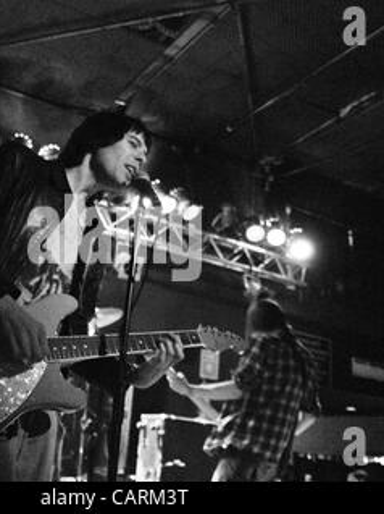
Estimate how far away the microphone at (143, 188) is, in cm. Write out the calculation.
Edges: (134, 175), (159, 206)
Real size across the line of sight: about 17.9 cm
Apparent size = sqrt((159 - 134)^2 + (206 - 175)^2) = 40 px
Focal length: about 580 px
Distance from the camera = focal length * real size / apparent size = 580 * 17.9 / 40 = 259.6 cm
